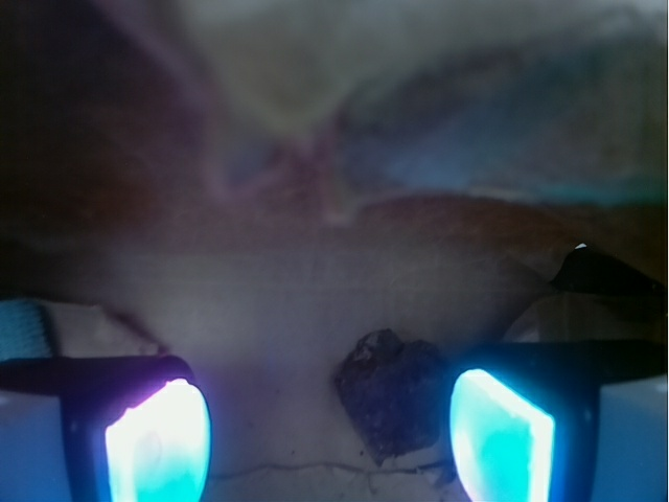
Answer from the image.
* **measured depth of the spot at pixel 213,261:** 0.114 m
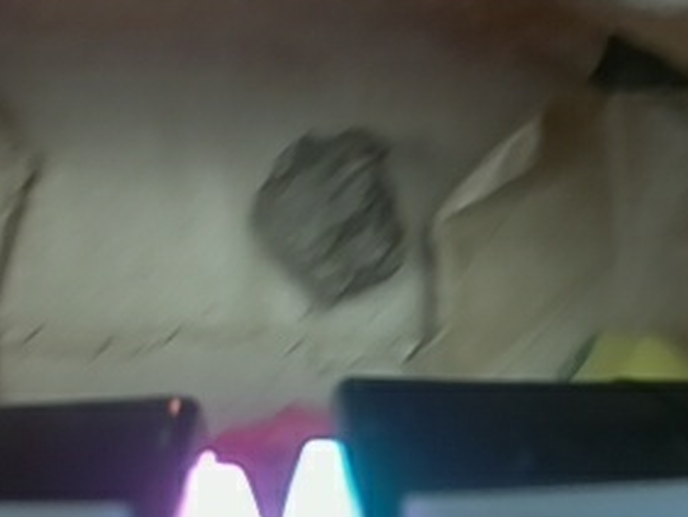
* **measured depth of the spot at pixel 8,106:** 0.177 m
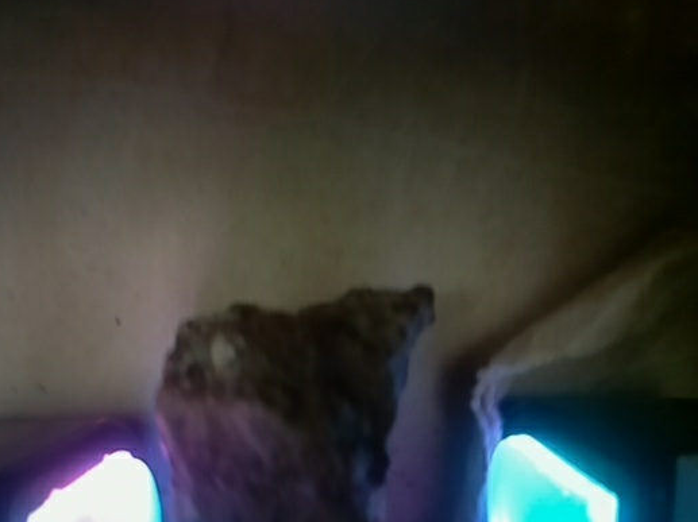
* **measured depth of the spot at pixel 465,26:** 0.084 m
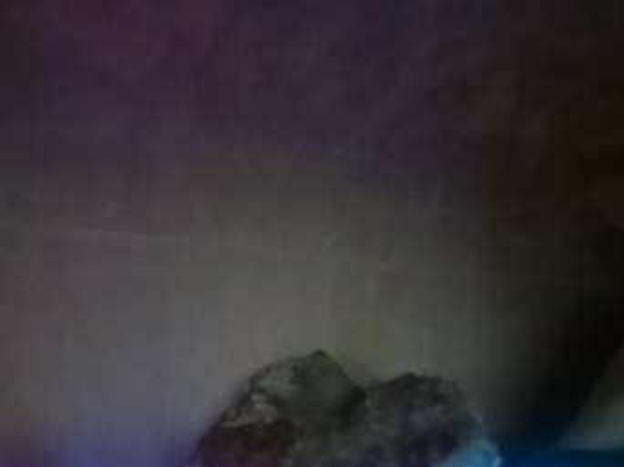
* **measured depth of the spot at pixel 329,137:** 0.079 m
